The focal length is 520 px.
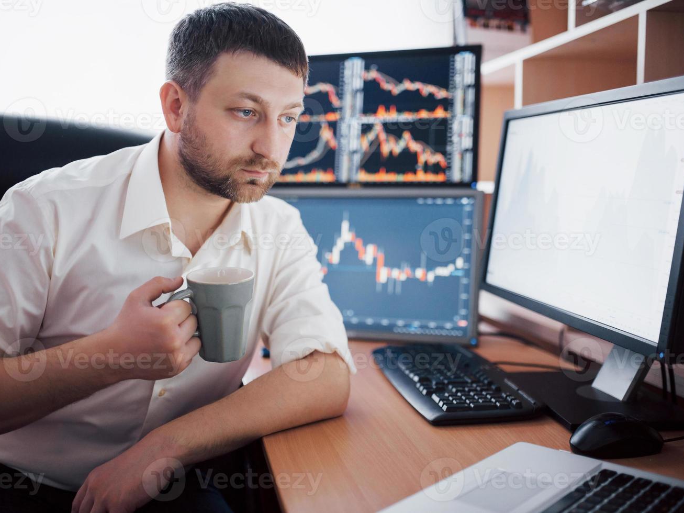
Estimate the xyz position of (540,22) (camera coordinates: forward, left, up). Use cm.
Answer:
(132, -51, 59)

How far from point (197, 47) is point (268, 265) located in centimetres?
40

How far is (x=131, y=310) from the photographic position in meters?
0.68

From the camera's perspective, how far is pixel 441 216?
46.9 inches

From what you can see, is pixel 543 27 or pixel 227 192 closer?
pixel 227 192

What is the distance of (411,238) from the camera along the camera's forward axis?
3.97ft

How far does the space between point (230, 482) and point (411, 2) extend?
1.55 m

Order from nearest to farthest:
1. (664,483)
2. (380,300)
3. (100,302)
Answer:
(664,483) → (100,302) → (380,300)

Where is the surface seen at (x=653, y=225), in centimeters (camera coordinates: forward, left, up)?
(72, -43, 4)

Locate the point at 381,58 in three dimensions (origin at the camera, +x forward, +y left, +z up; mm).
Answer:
(1291, -97, 492)

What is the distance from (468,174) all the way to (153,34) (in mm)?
1104

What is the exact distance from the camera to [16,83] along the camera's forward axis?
161 centimetres

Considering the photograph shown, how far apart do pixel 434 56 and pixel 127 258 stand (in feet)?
2.82

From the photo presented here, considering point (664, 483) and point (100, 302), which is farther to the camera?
point (100, 302)

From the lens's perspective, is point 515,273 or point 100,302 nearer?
point 100,302

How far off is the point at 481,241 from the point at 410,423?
0.52 metres

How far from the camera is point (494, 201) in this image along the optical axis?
1.10m

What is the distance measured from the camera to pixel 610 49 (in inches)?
44.1

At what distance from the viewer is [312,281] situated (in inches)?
39.0

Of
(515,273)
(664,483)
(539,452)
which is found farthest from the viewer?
(515,273)

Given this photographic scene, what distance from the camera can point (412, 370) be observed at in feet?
3.18

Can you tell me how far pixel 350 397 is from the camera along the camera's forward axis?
912 millimetres

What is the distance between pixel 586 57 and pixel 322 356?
94 cm
